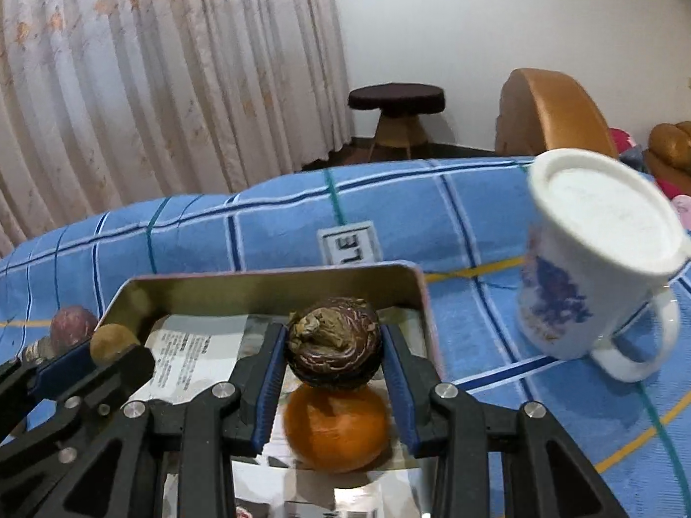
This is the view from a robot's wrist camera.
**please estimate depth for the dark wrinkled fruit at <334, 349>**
Around 0.105 m.

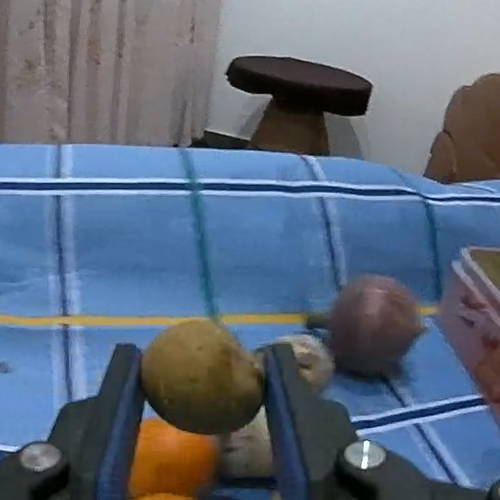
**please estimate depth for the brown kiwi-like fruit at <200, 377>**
Around 0.105 m.

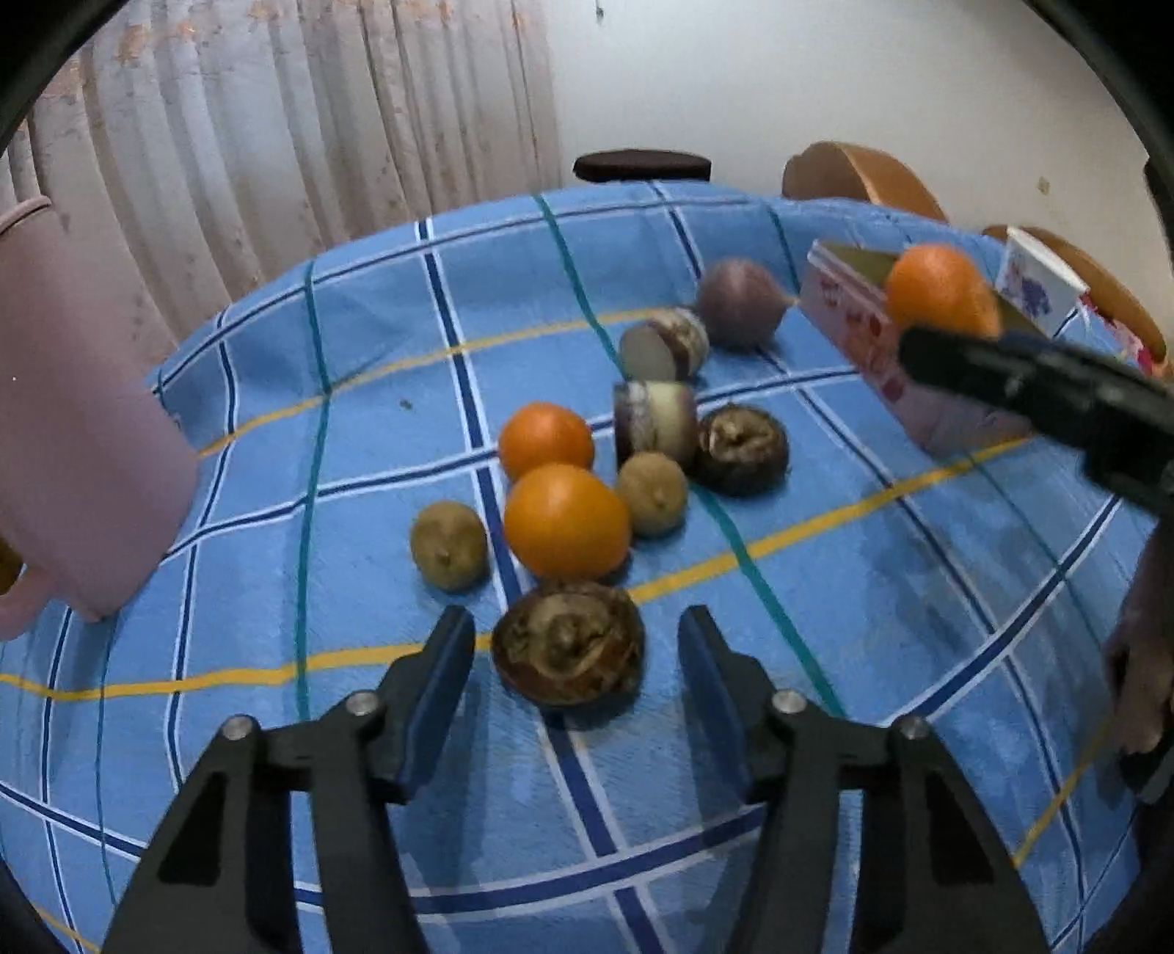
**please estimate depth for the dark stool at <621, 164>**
Around 1.463 m.

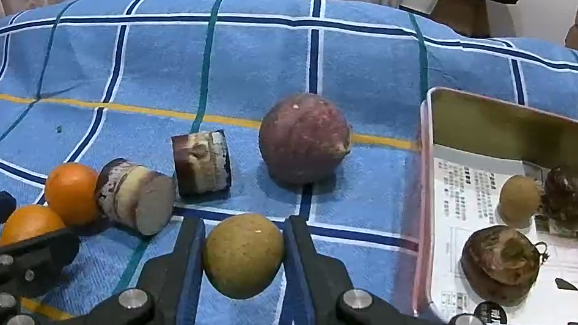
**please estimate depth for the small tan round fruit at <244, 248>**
Around 0.108 m.

